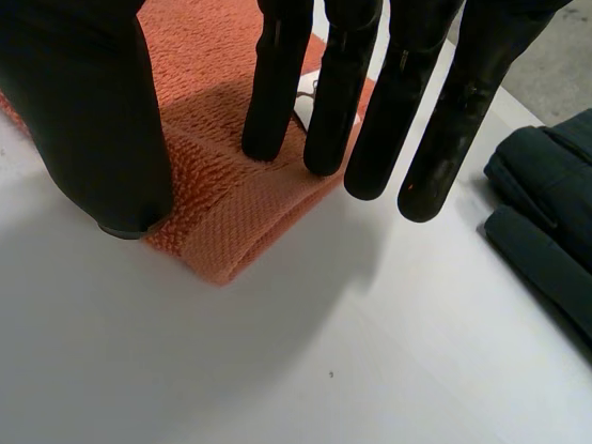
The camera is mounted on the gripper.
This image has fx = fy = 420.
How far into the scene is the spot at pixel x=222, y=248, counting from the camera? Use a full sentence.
The image puts the spot at pixel x=222, y=248 at a depth of 12.6 cm.

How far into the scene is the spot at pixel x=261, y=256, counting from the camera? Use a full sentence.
The image puts the spot at pixel x=261, y=256 at a depth of 14.1 cm.

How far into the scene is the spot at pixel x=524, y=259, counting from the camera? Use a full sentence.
The image puts the spot at pixel x=524, y=259 at a depth of 22.6 cm.

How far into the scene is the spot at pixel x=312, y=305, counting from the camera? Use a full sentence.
The image puts the spot at pixel x=312, y=305 at a depth of 14.3 cm.

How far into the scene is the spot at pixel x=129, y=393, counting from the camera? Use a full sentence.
The image puts the spot at pixel x=129, y=393 at a depth of 9.7 cm.

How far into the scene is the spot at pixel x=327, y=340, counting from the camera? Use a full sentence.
The image puts the spot at pixel x=327, y=340 at a depth of 13.7 cm.

